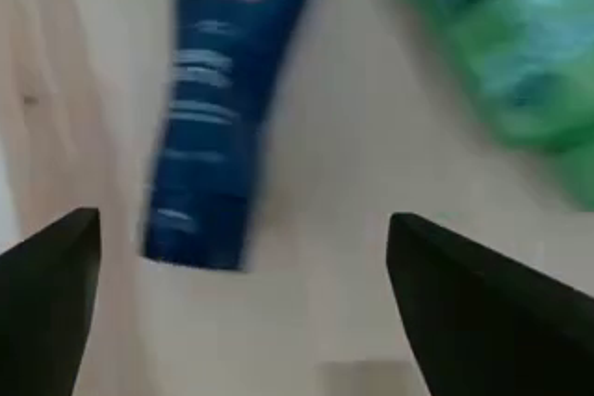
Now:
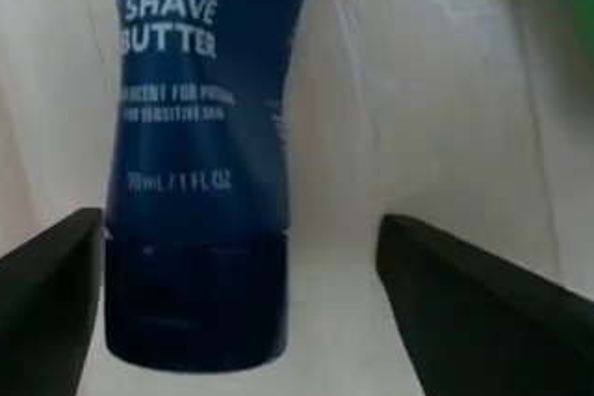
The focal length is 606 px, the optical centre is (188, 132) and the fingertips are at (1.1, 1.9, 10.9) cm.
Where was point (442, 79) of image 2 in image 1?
[385, 118]
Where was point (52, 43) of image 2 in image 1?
[138, 92]
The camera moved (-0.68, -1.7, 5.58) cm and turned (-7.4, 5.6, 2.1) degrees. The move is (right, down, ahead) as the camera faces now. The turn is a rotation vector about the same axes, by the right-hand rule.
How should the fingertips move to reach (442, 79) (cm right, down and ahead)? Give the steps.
In image 1: (385, 118)
Lens distortion: small
Without the rotation = (385, 118) rotated by (7.4, -5.6, -2.1) degrees = (321, 34)
Parallax in x = 321 − 442 = -121 px
Pixels from centre = 321 − 188 = 133 px
Depth = (focal length × move right − pixels from centre × move ahead) ÷ parallax = (606 × (-0.68) − 133 × 5.58) ÷ (-121) = (-412.08 − 742.14) ÷ (-121) = -1154.22 ÷ (-121) = 9.5 cm
Right of the camera = (x − centre x) × depth ÷ focal length = (442 − 188) × 9.5 ÷ 606 = 4.0 cm
Down from the camera = (y − centre y) × depth ÷ focal length = (79 − 132) × 9.5 ÷ 606 = -0.8 cm
From the fingertips = (right, down, depth) − fingertips = (4.0, -0.8, 9.5) − (1.1, 1.9, 10.9) = (2.9, -2.7, -1.4) cm
Would the fingertips close on that exact spot? no
